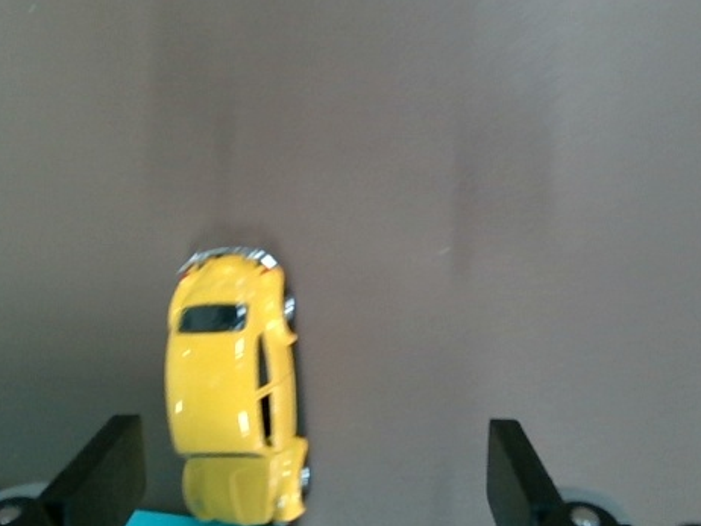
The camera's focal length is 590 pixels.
The gap between the jaw tips and the yellow beetle car is about 5.6 centimeters.
